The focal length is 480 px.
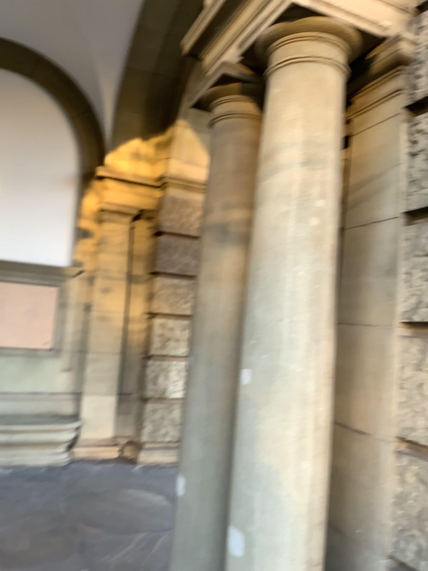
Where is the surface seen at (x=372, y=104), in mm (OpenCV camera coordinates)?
(815, -893, 2457)

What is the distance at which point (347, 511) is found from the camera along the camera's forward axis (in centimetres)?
232

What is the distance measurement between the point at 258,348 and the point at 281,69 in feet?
4.13

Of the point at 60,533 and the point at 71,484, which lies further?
the point at 71,484

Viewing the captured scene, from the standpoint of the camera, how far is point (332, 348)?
6.78 ft

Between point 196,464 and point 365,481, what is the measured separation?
2.84 feet

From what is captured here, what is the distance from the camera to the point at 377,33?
2154 mm

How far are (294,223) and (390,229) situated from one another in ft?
1.79

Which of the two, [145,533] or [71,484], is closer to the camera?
[145,533]

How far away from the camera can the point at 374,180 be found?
7.84ft

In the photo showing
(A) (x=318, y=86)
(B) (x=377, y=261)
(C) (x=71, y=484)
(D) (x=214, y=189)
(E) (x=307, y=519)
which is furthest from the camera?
(C) (x=71, y=484)

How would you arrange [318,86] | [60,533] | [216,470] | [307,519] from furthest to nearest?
1. [60,533]
2. [216,470]
3. [318,86]
4. [307,519]

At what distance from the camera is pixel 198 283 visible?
108 inches

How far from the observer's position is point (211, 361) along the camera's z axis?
2.61 m

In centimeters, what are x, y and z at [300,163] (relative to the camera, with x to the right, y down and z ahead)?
(38, -50, 206)

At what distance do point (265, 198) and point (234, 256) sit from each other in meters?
0.57

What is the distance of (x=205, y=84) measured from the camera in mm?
2910

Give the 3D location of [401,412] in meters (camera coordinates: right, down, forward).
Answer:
(0.83, 0.58, 2.11)

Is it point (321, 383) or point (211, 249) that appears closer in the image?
point (321, 383)

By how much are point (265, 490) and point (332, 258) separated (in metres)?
1.00

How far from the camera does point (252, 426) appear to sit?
2033 mm

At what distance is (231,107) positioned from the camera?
2764 mm

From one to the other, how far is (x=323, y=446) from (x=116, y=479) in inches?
141
